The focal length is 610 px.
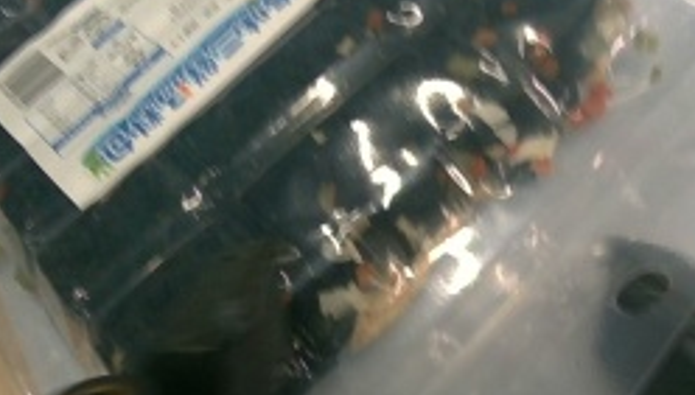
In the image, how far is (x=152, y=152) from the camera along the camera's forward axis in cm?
13.9

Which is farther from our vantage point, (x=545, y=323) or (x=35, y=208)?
(x=35, y=208)

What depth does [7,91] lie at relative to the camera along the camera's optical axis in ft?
0.534

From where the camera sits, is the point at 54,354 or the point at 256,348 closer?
the point at 256,348

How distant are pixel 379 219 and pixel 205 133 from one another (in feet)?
0.148

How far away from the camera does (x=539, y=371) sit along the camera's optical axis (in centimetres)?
10.9

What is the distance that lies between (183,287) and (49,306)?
0.043 m

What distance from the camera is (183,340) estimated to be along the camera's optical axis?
0.071 m

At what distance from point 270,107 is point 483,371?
71 millimetres

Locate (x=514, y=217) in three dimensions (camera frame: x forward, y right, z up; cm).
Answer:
(12.5, 3.5, -0.4)

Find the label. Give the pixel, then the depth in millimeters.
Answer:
(169, 21), 158 millimeters

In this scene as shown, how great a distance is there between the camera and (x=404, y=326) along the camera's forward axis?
0.120m

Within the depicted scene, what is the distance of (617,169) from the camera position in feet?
0.411

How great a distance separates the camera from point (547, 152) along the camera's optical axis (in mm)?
123

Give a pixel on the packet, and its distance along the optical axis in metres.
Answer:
[472,376], 0.112 metres

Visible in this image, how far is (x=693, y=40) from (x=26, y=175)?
0.156 m

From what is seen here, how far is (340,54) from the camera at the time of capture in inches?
5.48

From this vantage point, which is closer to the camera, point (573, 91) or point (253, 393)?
point (253, 393)

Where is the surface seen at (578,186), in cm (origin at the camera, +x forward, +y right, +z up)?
(12.6, 4.9, 0.2)
